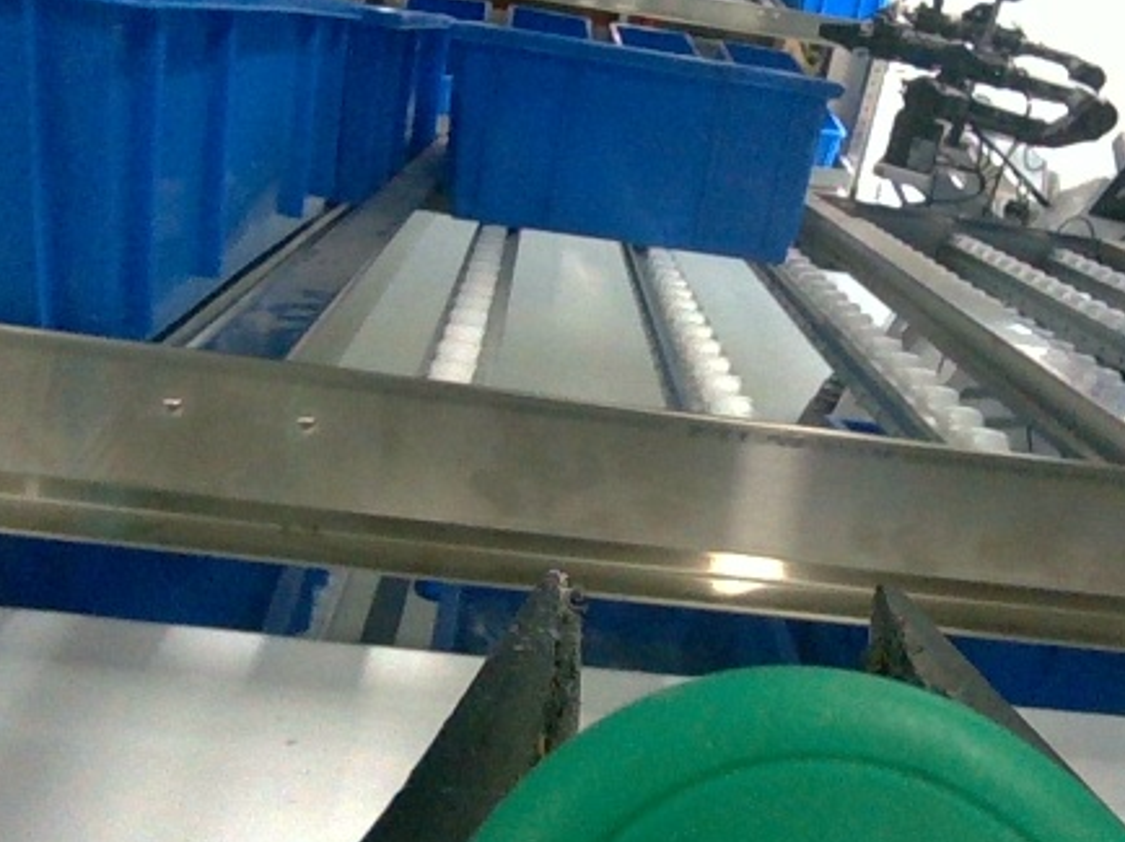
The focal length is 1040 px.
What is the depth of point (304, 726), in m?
0.506
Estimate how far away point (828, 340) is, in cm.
83.7
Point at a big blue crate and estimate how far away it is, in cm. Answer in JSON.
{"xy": [680, 148], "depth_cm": 86.0}
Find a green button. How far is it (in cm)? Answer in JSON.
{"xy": [804, 822], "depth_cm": 5.9}
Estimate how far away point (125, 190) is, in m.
0.446
